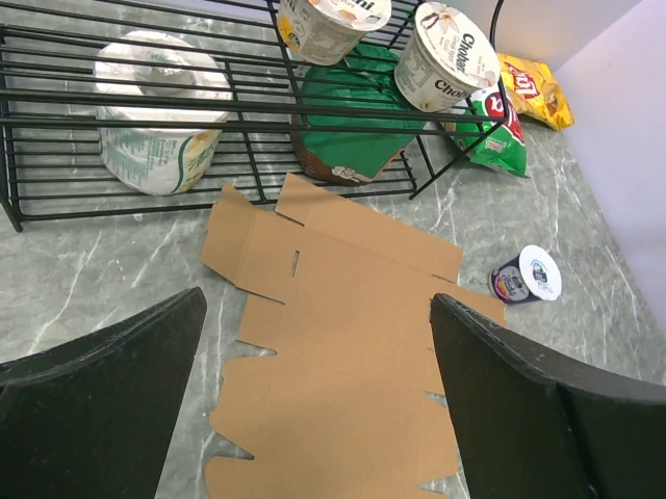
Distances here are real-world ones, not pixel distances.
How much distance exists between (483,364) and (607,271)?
731mm

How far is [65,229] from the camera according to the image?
1.142 feet

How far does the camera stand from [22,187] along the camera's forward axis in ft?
1.129

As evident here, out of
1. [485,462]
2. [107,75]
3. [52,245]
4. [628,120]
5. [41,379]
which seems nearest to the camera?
[41,379]

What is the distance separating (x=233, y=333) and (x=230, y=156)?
0.627ft

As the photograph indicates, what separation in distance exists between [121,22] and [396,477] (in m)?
0.558

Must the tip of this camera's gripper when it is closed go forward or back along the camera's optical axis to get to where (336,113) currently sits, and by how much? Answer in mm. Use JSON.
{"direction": "forward", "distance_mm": 189}

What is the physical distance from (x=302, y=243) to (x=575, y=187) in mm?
575

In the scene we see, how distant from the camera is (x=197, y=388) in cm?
34.9

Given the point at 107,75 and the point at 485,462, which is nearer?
the point at 485,462

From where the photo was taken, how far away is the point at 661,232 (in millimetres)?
706

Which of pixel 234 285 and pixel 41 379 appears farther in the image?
pixel 234 285

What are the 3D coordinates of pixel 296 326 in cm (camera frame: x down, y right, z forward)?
(7.5, -3.5, 40.8)

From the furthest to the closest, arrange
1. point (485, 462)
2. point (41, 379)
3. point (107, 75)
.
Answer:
1. point (107, 75)
2. point (485, 462)
3. point (41, 379)

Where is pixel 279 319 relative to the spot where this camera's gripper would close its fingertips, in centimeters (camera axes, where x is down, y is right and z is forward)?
(4.9, -4.6, 25.3)

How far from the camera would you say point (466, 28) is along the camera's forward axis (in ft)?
1.237

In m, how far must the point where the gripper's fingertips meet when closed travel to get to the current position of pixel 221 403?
0.248

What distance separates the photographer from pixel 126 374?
0.095m

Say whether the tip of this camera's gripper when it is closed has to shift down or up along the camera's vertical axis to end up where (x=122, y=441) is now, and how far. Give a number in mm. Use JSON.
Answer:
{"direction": "down", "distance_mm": 26}

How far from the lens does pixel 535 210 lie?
0.658m

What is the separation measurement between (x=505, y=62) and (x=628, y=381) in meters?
0.785

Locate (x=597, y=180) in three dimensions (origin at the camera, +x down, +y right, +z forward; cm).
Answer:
(-13.8, 51.1, 77.3)

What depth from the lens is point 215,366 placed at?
1.186 feet

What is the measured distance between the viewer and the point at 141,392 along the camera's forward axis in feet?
0.334

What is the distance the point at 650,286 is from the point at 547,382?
2.750ft

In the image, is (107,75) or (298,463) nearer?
(107,75)

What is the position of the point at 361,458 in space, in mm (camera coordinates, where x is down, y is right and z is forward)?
(198, 29, 388)
